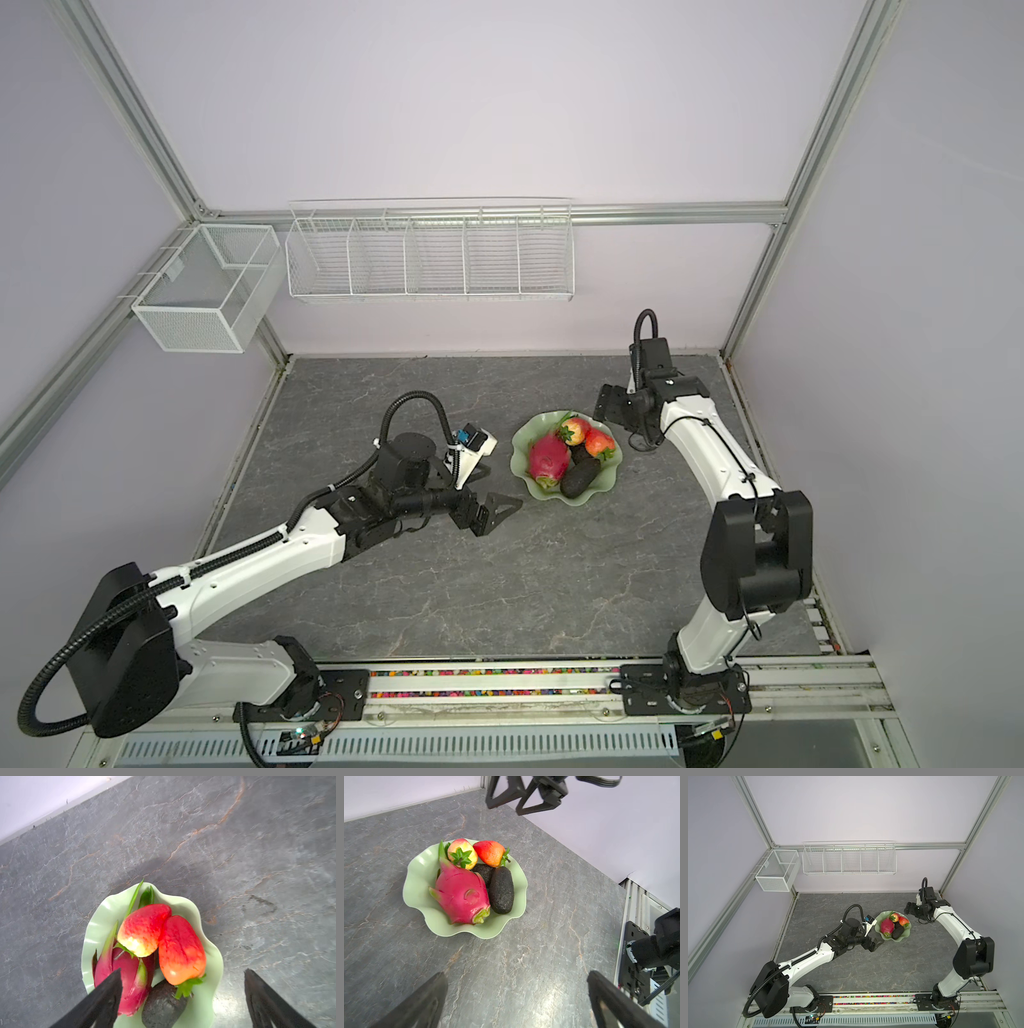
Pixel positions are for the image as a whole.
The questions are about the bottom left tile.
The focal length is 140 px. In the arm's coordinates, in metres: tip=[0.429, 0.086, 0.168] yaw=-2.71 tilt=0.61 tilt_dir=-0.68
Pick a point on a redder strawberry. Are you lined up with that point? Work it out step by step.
Redder strawberry: pixel (181, 948)
Going straight down, the gripper lands at: (198, 948)
Gap right in the image ≈ -0.019 m
Gap up in the image ≈ 0.001 m
Image right, in the arm's axes = (cos(yaw), sin(yaw)) = (cos(-2.71), sin(-2.71)) = (-0.908, -0.418)
Image up, in the arm's axes = (-sin(yaw), cos(yaw)) = (0.418, -0.908)
Move = gap right · image right + gap up · image up = -0.019 · (-0.908, -0.418) + 0.001 · (0.418, -0.908) = (0.018, 0.007) m
Target = tip + move = (0.429, 0.086) + (0.018, 0.007) = (0.447, 0.093) m
Length of the move = √(0.018² + 0.007²) = 0.019 m
Lined up (within 0.02 m)? 0.019 < 0.02, so yes
